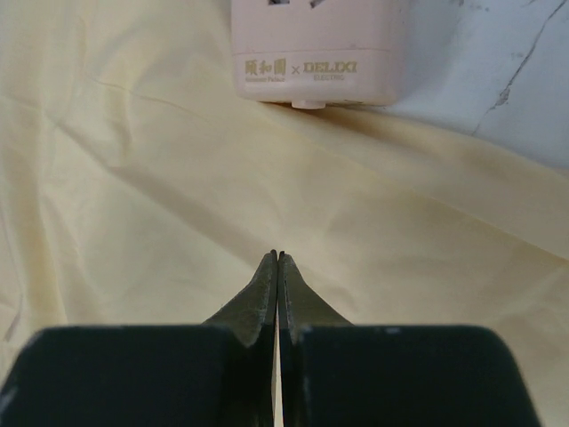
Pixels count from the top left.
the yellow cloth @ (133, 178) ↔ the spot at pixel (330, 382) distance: 22.6 cm.
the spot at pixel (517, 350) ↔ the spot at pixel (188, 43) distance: 22.8 cm.
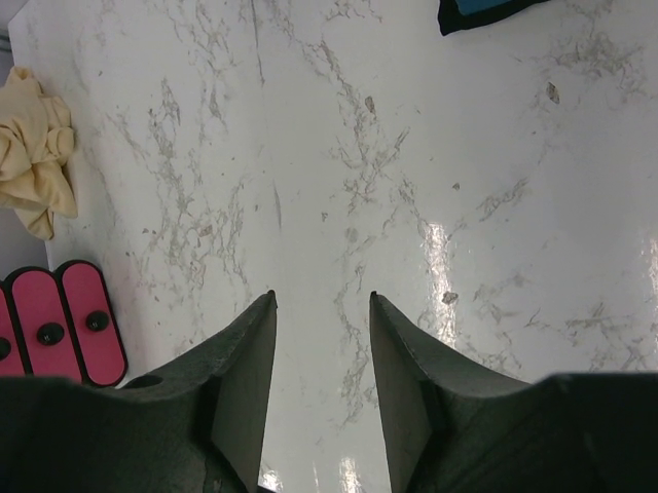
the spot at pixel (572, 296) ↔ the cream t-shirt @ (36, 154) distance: 67.2 cm.
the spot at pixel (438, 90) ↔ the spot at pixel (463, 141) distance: 4.1 cm.
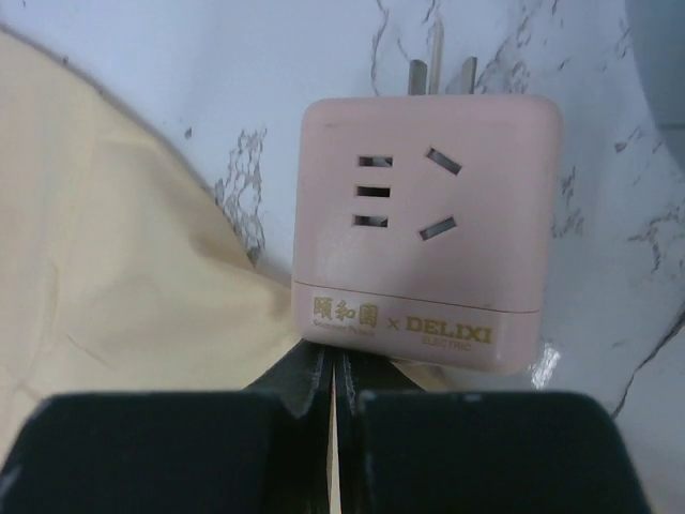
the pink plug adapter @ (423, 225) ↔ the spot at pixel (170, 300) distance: 13.7 cm.
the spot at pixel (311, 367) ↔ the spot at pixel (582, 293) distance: 8.9 cm.
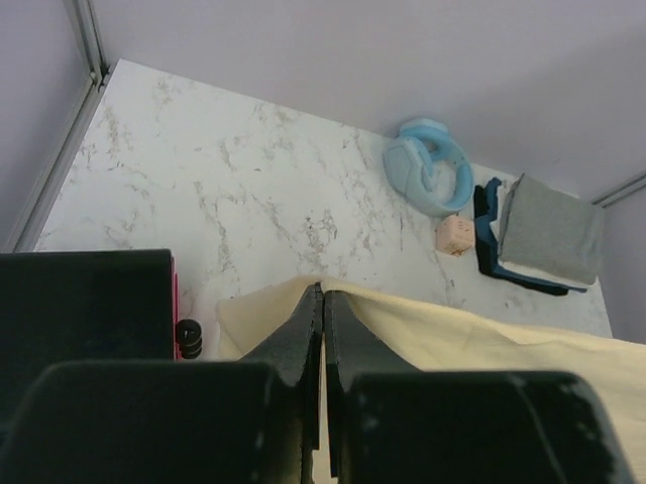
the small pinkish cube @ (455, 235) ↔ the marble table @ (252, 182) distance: 39.1 cm.
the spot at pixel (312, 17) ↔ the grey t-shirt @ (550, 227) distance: 59.1 cm.
